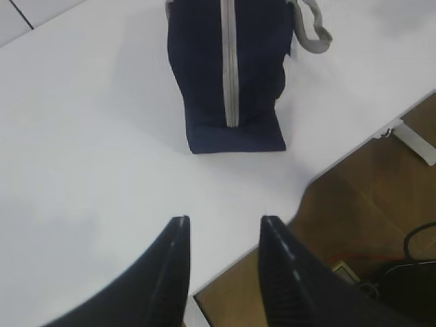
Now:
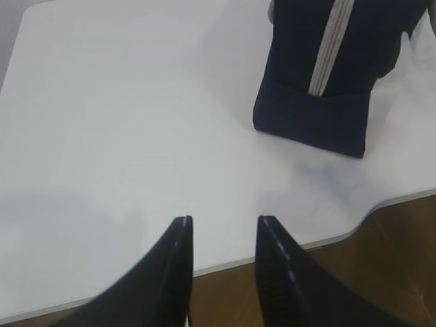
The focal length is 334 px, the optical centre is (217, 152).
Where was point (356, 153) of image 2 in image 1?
[280, 148]
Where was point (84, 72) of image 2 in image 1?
[12, 150]
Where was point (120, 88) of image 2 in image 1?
[55, 155]
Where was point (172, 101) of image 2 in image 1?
[110, 150]
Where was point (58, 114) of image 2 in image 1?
[9, 203]
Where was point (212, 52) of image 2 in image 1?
[126, 87]
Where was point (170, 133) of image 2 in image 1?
[122, 184]
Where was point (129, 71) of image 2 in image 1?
[56, 134]
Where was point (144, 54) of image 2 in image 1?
[62, 110]
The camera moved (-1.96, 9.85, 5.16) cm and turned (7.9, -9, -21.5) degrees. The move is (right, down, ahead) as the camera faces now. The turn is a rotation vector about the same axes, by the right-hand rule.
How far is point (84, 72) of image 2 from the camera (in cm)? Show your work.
In image 1: (12, 150)
Lens distortion: small
Without the rotation = (12, 150) rotated by (-7.9, 9, 21.5) degrees = (84, 134)
Parallax in y = 134 - 72 = 62 px
Pixels from centre = 134 - 152 = -18 px
Depth = (focal length * move down - pixels from centre * move ahead) / parallax = (334 * 9.85 - (-18) * 5.16) / 62 = (3289.9 - (-92.88)) / 62 = 3382.78 / 62 = 54.6 cm
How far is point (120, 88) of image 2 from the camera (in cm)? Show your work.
In image 1: (55, 155)
Lens distortion: small
Without the rotation = (55, 155) rotated by (-7.9, 9, 21.5) degrees = (116, 152)
Parallax in y = 152 - 88 = 64 px
Pixels from centre = 152 - 152 = 0 px
Depth = (focal length * move down - pixels from centre * move ahead) / parallax = (334 * 9.85 - 0 * 5.16) / 64 = (3289.9 - 0) / 64 = 3289.9 / 64 = 51.4 cm
